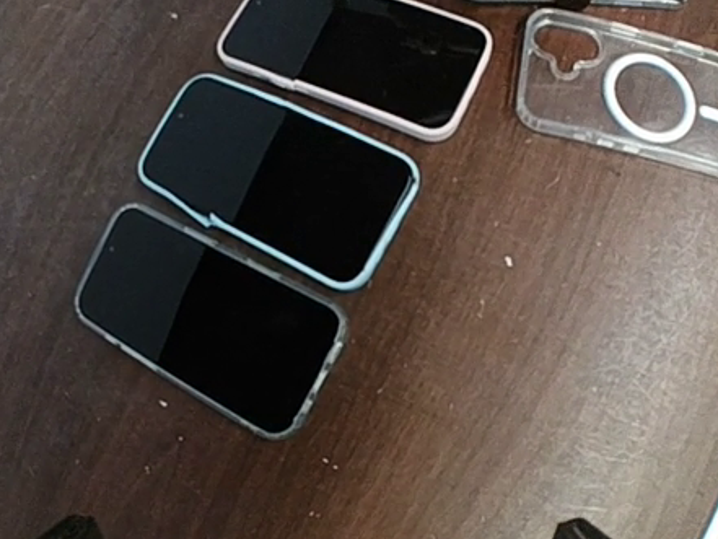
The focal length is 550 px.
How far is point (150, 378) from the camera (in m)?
0.290
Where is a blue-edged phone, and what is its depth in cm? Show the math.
Location: (261, 168)
Opposite edges: (246, 241), (309, 112)
Span in pixels = √((309 - 246)² + (241 - 112)²) = 144 px
Real span ≈ 7.6 cm
Distance = focal length · real span / span in pixels = 550 · 7.6 / 144 = 29.0 cm
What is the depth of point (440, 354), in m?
0.258
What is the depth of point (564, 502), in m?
0.230
